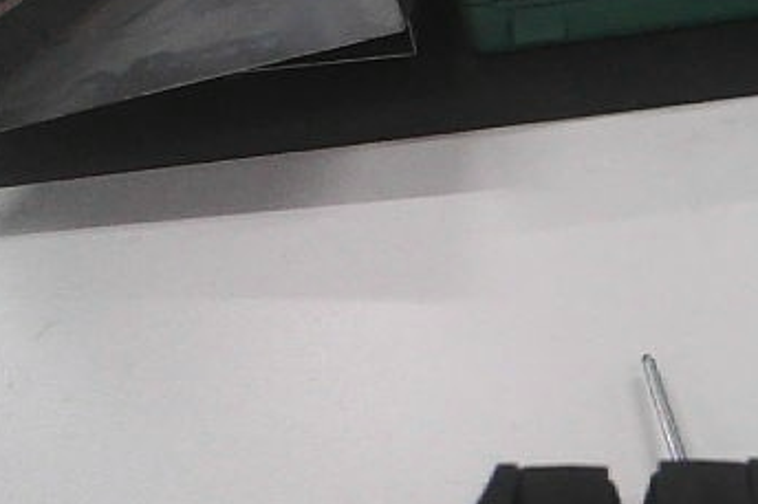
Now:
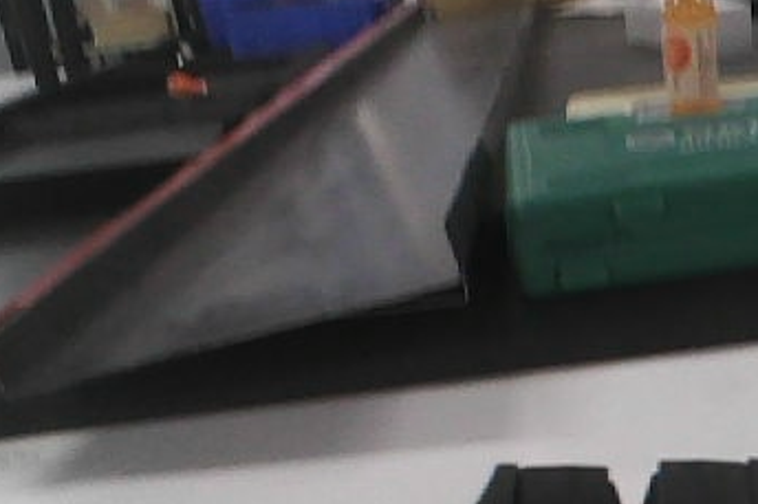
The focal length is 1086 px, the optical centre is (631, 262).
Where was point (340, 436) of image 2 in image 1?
[287, 193]
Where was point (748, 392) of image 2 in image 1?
[708, 149]
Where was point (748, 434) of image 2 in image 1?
[707, 189]
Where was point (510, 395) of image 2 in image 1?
[463, 153]
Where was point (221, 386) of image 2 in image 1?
[160, 143]
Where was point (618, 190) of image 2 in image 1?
out of view
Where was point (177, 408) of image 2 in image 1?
[115, 165]
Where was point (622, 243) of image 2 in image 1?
out of view
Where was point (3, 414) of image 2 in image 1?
out of view
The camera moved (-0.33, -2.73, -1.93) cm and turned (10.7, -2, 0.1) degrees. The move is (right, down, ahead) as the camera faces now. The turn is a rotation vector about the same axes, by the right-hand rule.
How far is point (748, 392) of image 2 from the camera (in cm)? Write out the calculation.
In image 1: (708, 149)
Lens distortion: small
Corrected for the turn = (708, 149) rotated by (-10.7, 2, -0.1) degrees = (746, 352)
Disparity in y = 352 - 392 = -40 px
Pixels from centre = 352 - 262 = 90 px
Depth = (focal length * move down - pixels from centre * move ahead) / disparity = (1086 * (-2.73) - 90 * (-1.93)) / (-40) = (-2964.78 - (-173.7)) / (-40) = -2791.08 / (-40) = 69.8 cm
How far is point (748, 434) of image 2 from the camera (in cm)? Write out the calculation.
In image 1: (707, 189)
Lens distortion: small
Corrected for the turn = (707, 189) rotated by (-10.7, 2, -0.1) degrees = (746, 392)
Disparity in y = 392 - 434 = -42 px
Pixels from centre = 392 - 262 = 130 px
Depth = (focal length * move down - pixels from centre * move ahead) / disparity = (1086 * (-2.73) - 130 * (-1.93)) / (-42) = (-2964.78 - (-250.9)) / (-42) = -2713.88 / (-42) = 64.6 cm
